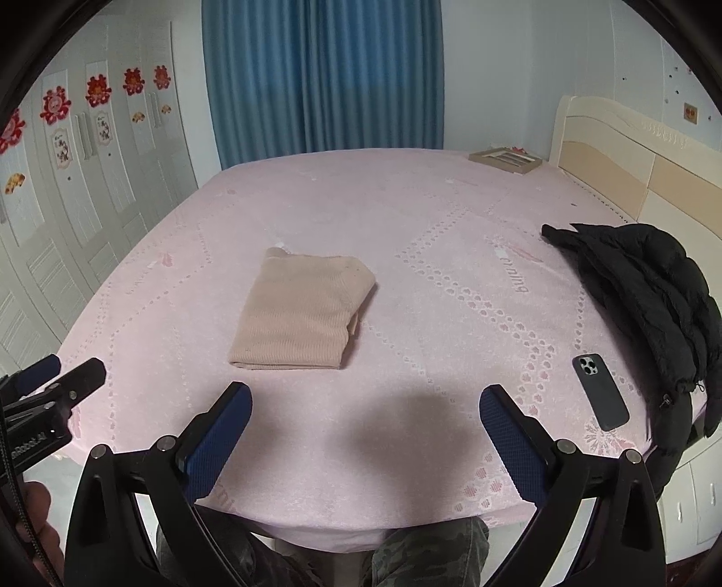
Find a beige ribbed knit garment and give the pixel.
x=303, y=312
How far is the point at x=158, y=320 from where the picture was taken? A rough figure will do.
Approx. 49 cm.
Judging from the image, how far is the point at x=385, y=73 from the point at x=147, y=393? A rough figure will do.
Approx. 230 cm.
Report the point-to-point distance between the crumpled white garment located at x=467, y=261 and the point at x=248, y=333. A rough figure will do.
Not in frame.
